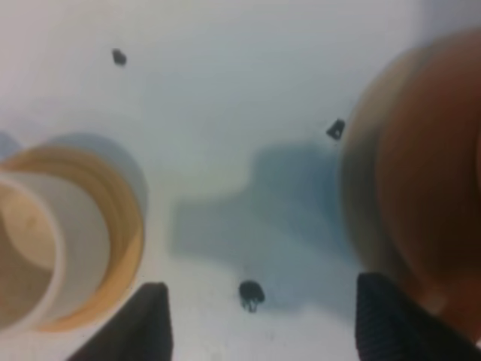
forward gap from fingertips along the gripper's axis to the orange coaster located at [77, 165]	6.6 cm.
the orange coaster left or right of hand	Left.
